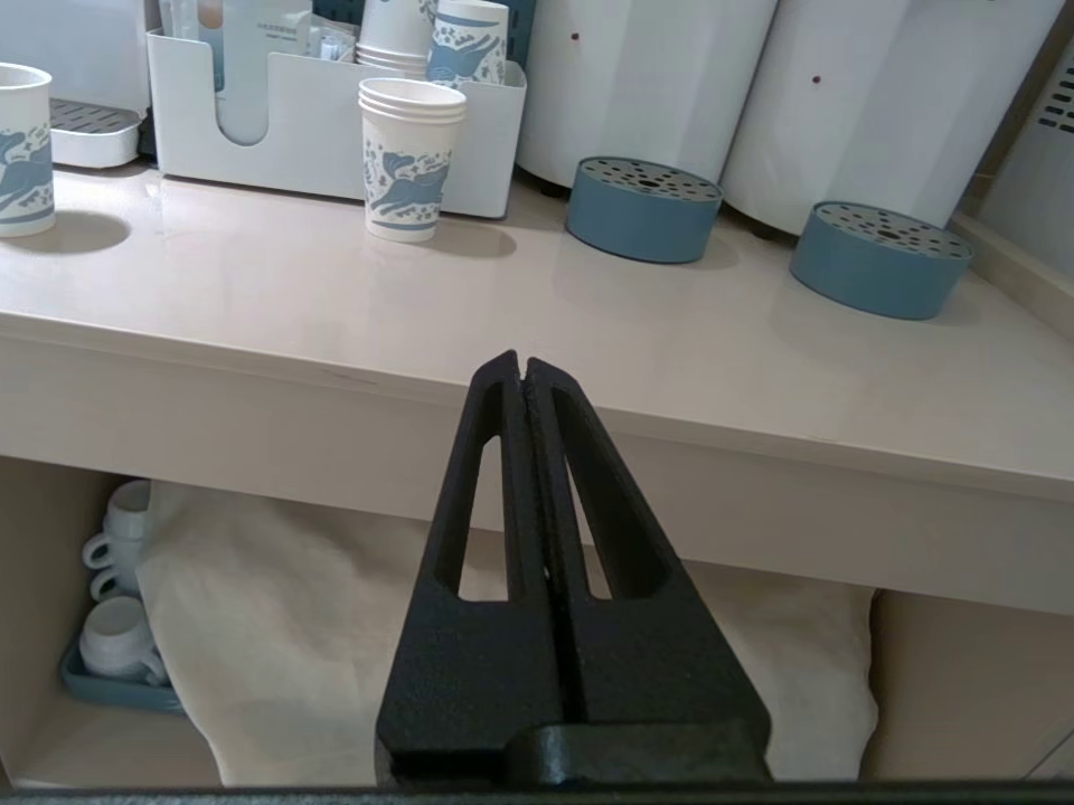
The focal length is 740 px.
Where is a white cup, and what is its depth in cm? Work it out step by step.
Pixel: (118, 641)
Endpoints: (101, 601), (130, 680)
Span in pixels = √((130 − 101)² + (680 − 601)²) = 84 px
Real span ≈ 8.1 cm
Depth = focal length × real span ÷ span in pixels = 740 × 8.1 ÷ 84 = 71.4 cm
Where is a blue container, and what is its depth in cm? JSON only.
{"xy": [878, 261], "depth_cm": 52.9}
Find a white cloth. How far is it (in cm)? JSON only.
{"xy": [276, 579], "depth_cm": 66.9}
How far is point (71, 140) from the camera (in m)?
0.55
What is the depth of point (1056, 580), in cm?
43.4
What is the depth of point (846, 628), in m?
0.69
